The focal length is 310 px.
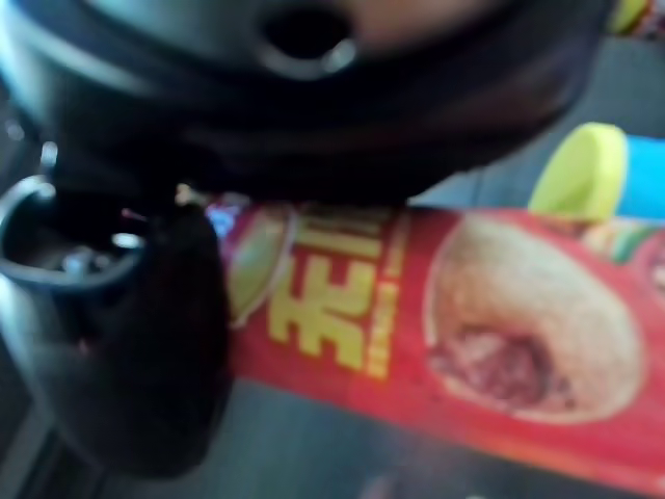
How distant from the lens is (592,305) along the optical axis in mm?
73

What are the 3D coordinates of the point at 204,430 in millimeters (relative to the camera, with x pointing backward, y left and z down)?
(-88, 36, 48)

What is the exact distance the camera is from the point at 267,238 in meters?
0.090

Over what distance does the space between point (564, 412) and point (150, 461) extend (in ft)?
0.341

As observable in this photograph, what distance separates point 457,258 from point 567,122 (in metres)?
0.360

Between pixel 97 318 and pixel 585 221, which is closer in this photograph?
pixel 97 318

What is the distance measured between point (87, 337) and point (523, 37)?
8.9 centimetres

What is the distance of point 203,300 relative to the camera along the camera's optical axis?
79 mm

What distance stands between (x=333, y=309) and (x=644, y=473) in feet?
0.253

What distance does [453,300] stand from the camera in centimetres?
8.0

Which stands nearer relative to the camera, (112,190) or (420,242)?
(112,190)

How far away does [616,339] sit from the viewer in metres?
0.070

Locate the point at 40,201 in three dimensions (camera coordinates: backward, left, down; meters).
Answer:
(-0.065, 0.061, -0.012)

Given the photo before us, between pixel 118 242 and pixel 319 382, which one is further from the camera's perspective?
pixel 319 382

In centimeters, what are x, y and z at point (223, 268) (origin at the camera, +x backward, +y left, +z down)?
(-8.8, 3.0, 0.2)

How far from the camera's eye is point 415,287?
0.266 ft

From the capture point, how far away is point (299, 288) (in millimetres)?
88

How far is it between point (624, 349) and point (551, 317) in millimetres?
16

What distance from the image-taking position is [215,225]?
3.63 inches

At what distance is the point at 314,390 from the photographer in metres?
0.086
